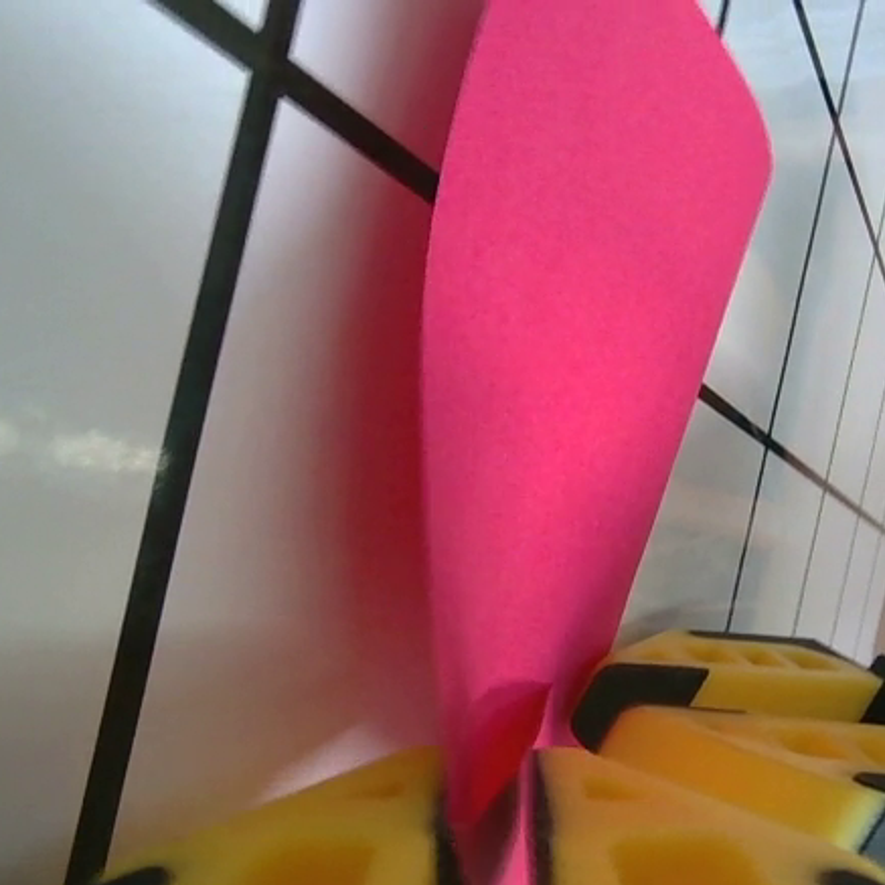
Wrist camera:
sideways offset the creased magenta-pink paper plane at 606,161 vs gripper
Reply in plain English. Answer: Measured sideways from the fingers, the position of the creased magenta-pink paper plane at 606,161 is 1.5 cm right.
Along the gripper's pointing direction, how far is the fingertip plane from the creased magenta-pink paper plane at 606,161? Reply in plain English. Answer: The along-axis distance from the fingertips to the creased magenta-pink paper plane at 606,161 works out to 4.9 cm.
